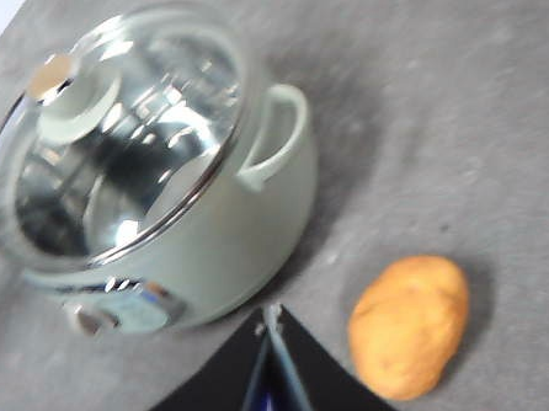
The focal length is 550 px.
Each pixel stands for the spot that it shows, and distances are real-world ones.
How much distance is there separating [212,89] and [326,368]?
0.39 meters

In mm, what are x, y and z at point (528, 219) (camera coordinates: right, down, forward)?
(174, 10, 383)

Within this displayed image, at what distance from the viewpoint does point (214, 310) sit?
0.41m

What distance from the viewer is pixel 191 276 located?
1.228ft

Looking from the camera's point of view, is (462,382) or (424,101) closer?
(462,382)

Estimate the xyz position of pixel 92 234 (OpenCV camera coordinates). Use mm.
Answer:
(-163, 26, 496)

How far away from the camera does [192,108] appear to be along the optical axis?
0.49m

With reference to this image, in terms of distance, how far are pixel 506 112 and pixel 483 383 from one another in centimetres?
20.8

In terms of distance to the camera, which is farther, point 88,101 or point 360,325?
point 88,101

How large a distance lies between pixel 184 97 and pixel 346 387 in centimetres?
42.6

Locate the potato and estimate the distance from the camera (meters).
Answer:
[409, 324], 0.325 meters

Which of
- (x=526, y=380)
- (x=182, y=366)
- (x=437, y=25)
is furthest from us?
(x=437, y=25)

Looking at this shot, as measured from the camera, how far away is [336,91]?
522 millimetres

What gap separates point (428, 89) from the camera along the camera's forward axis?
1.563 ft

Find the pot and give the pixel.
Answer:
[176,185]

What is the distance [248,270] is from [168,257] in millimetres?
68

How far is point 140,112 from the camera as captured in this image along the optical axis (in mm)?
501

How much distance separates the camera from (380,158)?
18.21 inches

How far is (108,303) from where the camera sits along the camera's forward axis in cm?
37.5
